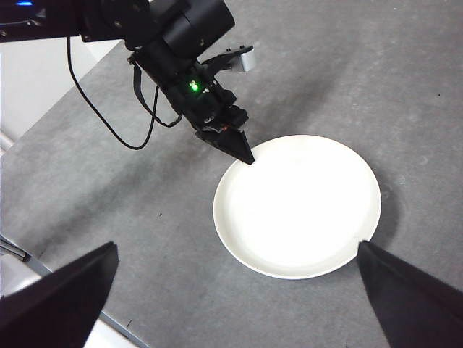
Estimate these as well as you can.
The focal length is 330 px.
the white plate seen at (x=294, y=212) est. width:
213 mm.
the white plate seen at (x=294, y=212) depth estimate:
439 mm.
